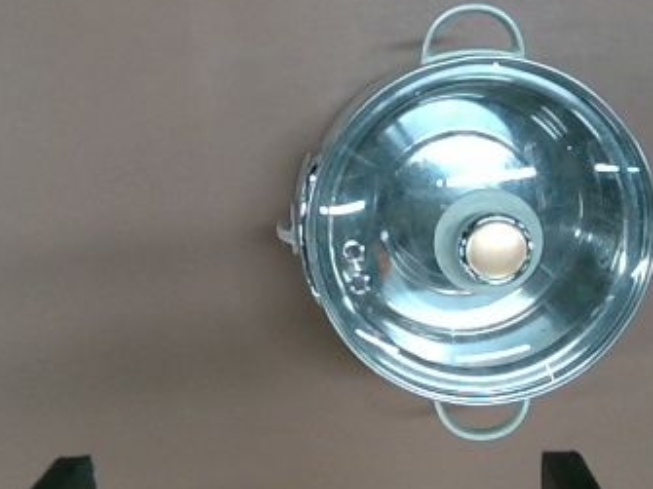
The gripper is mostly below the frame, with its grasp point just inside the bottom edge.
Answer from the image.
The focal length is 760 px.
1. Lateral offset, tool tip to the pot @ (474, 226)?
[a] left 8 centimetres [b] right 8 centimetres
b
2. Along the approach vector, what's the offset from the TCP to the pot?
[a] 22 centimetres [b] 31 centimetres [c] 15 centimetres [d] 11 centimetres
b
